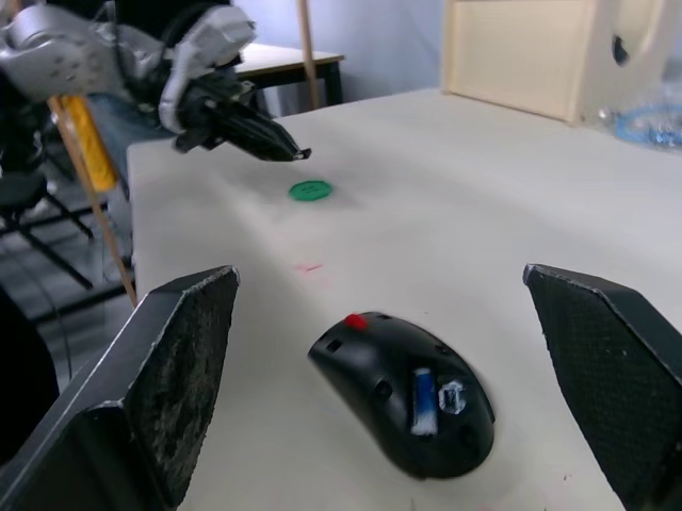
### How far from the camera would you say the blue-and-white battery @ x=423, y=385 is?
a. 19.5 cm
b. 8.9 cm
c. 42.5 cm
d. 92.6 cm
a

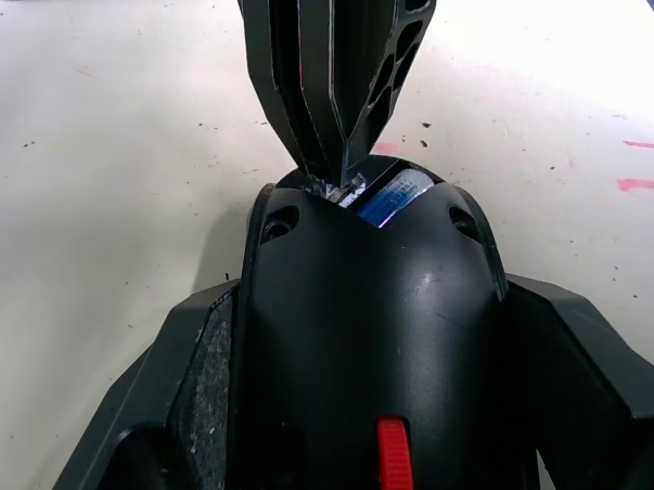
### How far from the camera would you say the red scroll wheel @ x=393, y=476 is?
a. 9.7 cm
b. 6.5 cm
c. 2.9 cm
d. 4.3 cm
b

